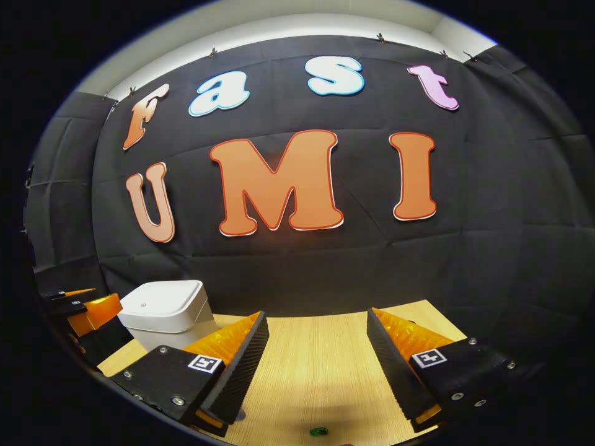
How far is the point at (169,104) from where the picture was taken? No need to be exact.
Estimated at 20 inches.

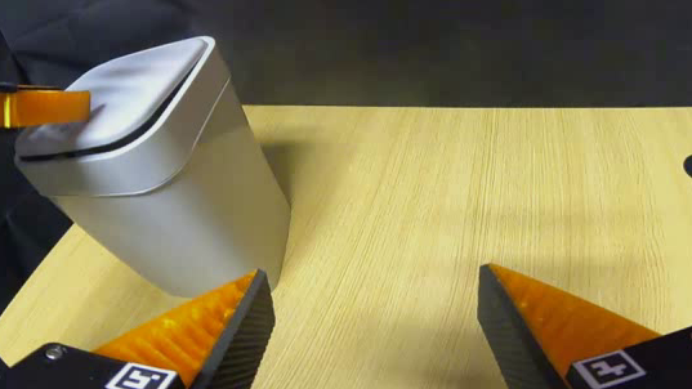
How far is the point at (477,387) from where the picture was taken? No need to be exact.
Estimated at 15 inches.

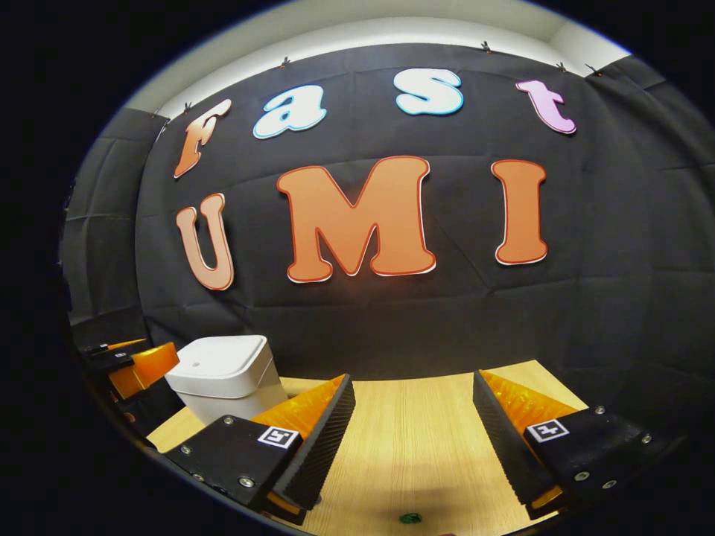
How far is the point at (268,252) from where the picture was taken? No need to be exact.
Estimated at 25 inches.

